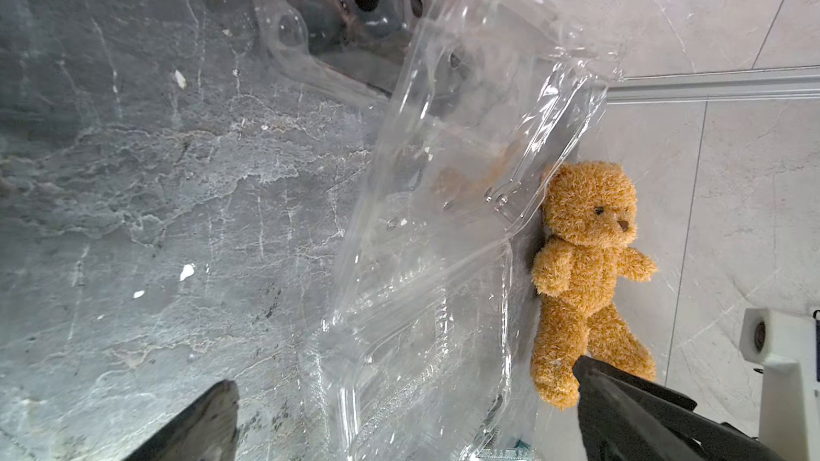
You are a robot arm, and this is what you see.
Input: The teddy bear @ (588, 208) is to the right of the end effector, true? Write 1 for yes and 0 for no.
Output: 1
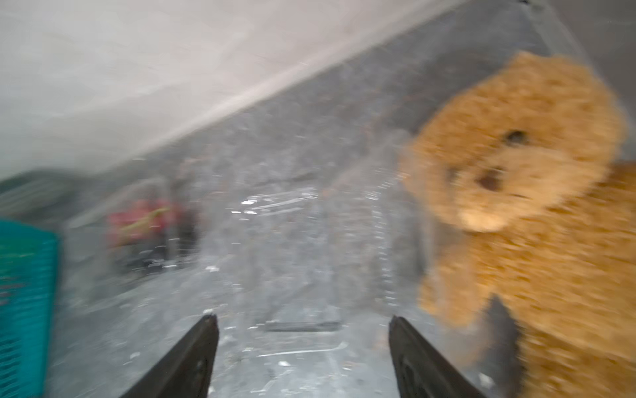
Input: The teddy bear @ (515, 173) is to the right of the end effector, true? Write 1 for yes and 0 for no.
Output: 1
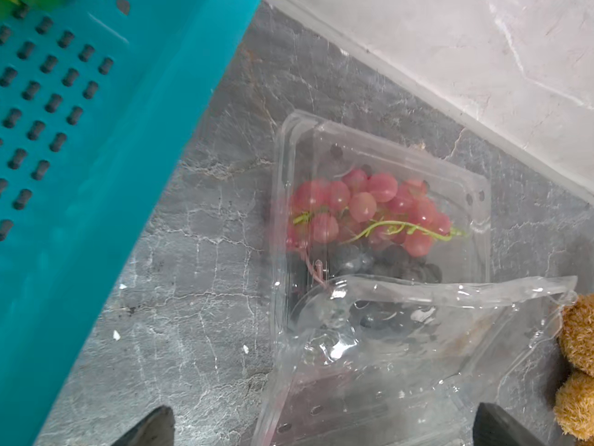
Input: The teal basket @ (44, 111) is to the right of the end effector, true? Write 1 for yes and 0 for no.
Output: 0
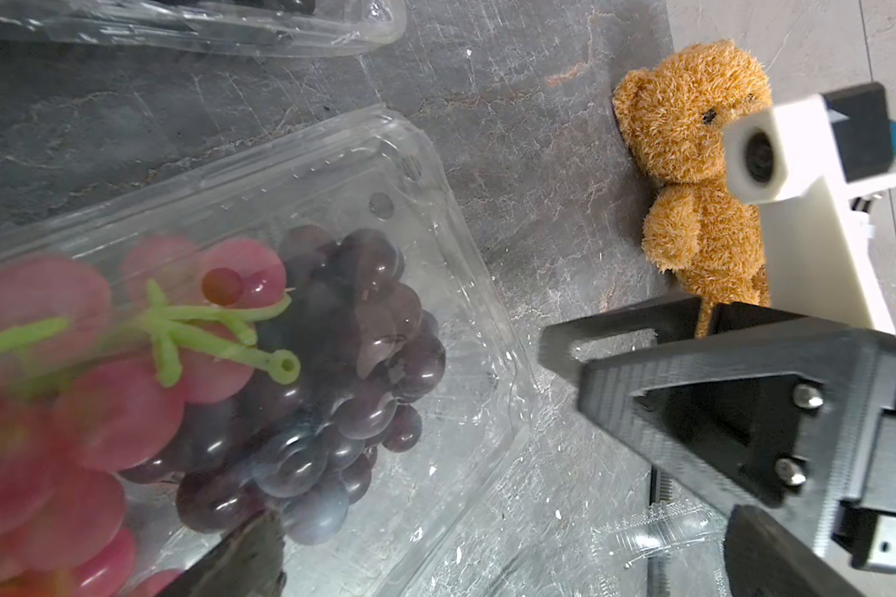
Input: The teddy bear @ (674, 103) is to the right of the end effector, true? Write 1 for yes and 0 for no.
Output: 1
